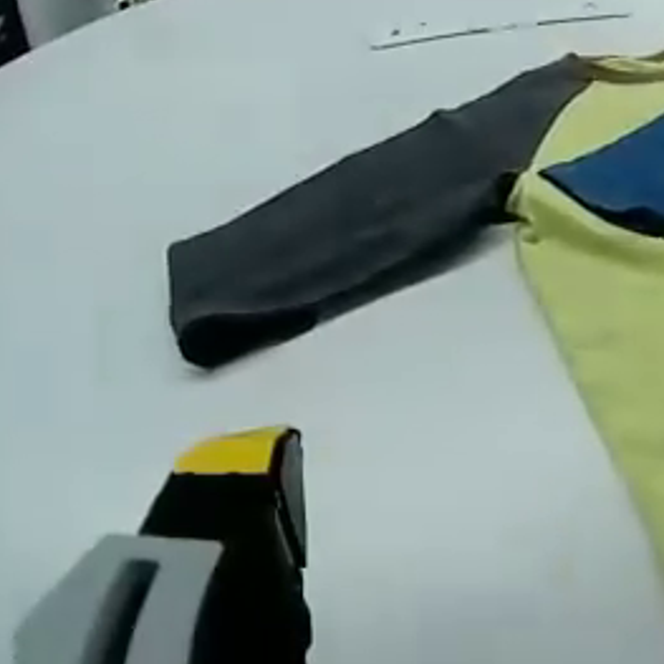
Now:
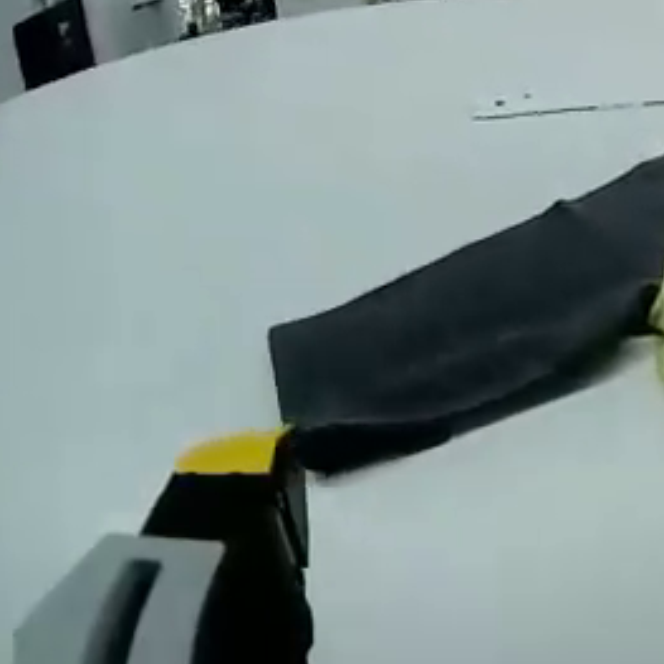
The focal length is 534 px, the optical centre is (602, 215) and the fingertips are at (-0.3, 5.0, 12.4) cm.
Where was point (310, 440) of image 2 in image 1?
[192, 333]
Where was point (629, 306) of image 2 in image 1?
[487, 194]
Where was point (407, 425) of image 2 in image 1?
[275, 313]
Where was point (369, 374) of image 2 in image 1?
[249, 275]
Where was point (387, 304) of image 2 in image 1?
[270, 214]
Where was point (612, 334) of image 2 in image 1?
[471, 222]
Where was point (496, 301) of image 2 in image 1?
[366, 201]
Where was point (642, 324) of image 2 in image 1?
[500, 211]
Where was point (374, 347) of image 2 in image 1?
[255, 251]
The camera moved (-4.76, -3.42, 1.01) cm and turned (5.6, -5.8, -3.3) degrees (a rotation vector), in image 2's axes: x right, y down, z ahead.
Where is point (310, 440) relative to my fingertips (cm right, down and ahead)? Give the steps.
In image 1: (192, 333)
Lens distortion: too large to triangulate
Depth ≈ 19.8 cm
Right of the camera ≈ -13.1 cm
Down from the camera ≈ 10.0 cm
From the fingertips = (right, down, depth) − fingertips = (-13.1, 10.0, 19.8) − (-0.3, 5.0, 12.4) = (-12.8, 5.0, 7.4) cm
Would the fingertips close on that exact spot? no
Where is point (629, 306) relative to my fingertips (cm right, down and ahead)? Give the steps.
In image 1: (487, 194)
Lens distortion: small
Corrected for the turn = (487, 194) rotated by (-5.6, 5.8, 3.3) degrees = (542, 241)
Parallax in x = 542 − 629 = -87 px
Pixels from centre = 542 − 602 = -60 px
Depth = (focal length × move right − pixels from centre × move ahead) / parallax = (534 × (-4.76) − (-60) × 1.01) / (-87) = (-2541.84 − (-60.6)) / (-87) = -2481.24 / (-87) = 28.5 cm
Right of the camera = (x − centre x) × depth / focal length = (629 − 602) × 28.5 / 534 = 1.4 cm
Down from the camera = (y − centre y) × depth / focal length = (306 − 215) × 28.5 / 534 = 4.9 cm
From the fingertips = (right, down, depth) − fingertips = (1.4, 4.9, 28.5) − (-0.3, 5.0, 12.4) = (1.7, -0.1, 16.1) cm
Would the fingertips close on that exact spot? no
